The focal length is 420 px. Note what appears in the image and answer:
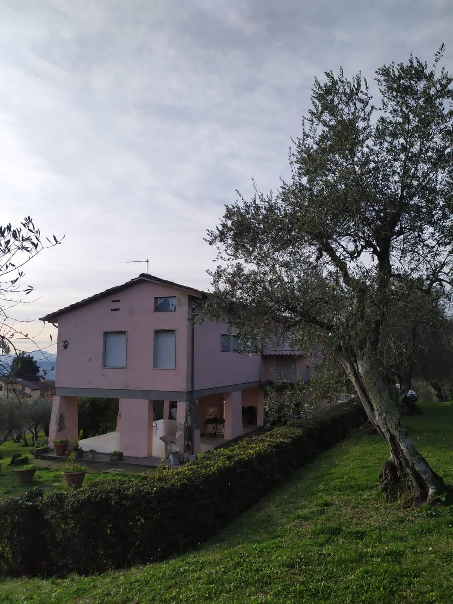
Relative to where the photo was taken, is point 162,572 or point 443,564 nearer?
point 443,564

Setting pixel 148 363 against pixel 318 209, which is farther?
pixel 148 363

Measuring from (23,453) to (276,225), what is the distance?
2081 centimetres

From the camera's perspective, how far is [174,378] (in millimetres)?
17938

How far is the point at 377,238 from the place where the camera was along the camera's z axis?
8.38 meters

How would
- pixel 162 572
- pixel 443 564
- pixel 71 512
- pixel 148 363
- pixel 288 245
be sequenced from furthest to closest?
pixel 148 363
pixel 288 245
pixel 71 512
pixel 162 572
pixel 443 564

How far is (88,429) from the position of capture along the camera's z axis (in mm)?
27734

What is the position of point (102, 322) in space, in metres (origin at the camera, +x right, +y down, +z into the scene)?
(-5.87, 0.99, 19.98)

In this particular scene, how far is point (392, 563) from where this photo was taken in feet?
17.5

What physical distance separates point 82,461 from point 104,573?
12816 millimetres

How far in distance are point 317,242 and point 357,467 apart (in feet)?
21.4

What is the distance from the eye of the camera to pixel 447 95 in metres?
8.11

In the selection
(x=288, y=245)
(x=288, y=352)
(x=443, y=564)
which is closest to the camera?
(x=443, y=564)

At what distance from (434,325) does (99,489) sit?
8.24 metres

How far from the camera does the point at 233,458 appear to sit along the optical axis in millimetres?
10102

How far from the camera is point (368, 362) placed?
7.95m

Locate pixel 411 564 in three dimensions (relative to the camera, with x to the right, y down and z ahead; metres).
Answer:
(2.30, 3.26, 5.26)

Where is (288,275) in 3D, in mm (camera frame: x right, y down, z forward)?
(1308, -549, 8875)

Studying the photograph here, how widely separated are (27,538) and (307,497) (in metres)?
5.66

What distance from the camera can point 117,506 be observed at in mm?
7371

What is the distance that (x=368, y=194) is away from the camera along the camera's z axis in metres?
8.17

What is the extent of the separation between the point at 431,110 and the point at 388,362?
491cm

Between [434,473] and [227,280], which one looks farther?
[227,280]
